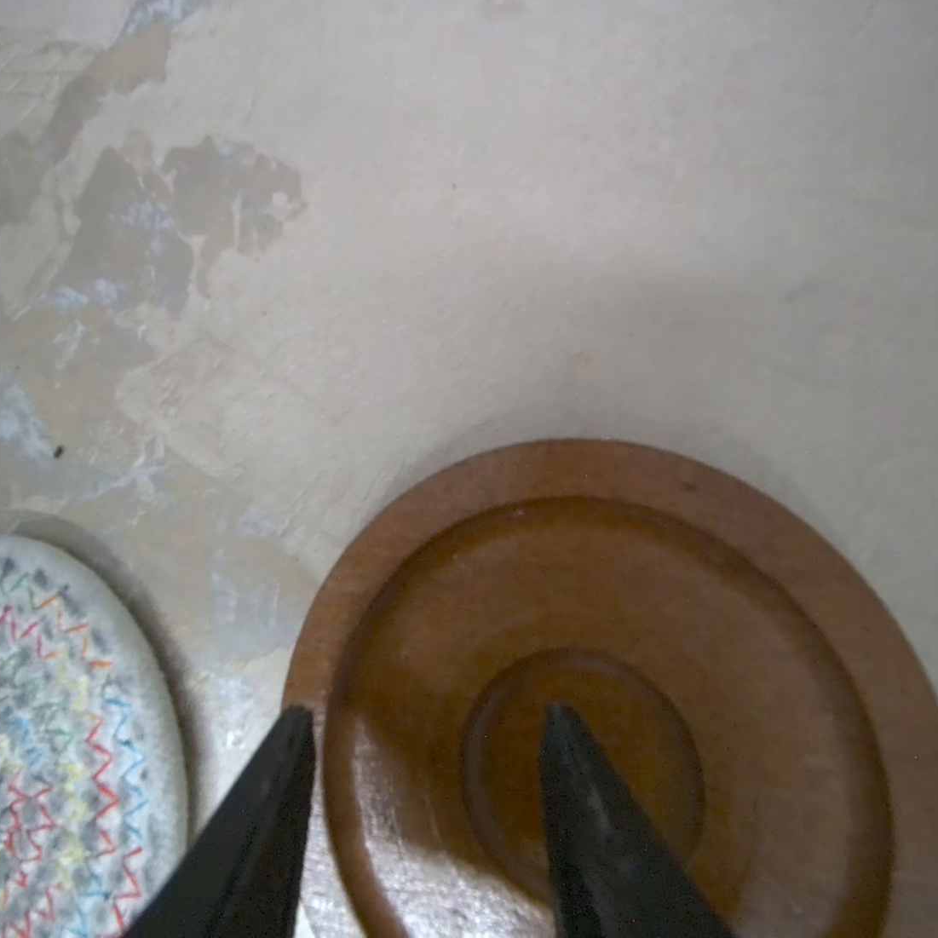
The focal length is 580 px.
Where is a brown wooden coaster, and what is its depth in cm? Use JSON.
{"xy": [593, 573], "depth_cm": 10.1}
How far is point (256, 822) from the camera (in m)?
0.07
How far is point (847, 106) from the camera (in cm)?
10.7
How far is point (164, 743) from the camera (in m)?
0.12
